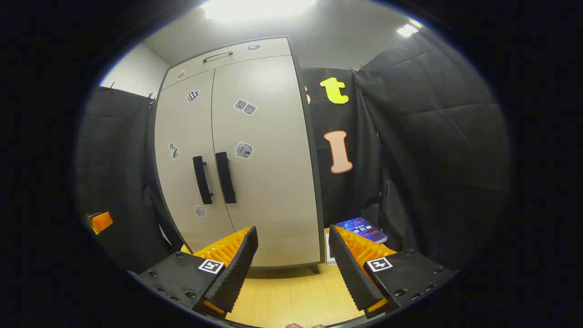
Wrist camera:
Give an estimate of the distance between pixel 273,141 and the blue book at 362,229. Answer: Approximately 0.618 m.
How far away from the viewer does pixel 300,60 sit? Answer: Looks like 0.981 m.
depth check: the blue book at 362,229 vs pixel 273,141, which is farther Answer: The blue book at 362,229, I'd say.
Pixel 292,216 — depth? Answer: Pixel 292,216 sits about 0.392 m away.
From this vantage point, how far off is pixel 240,94? Answer: Somewhere near 0.344 m.
How much distance separates the camera from pixel 236,165? Answer: 0.366 m.
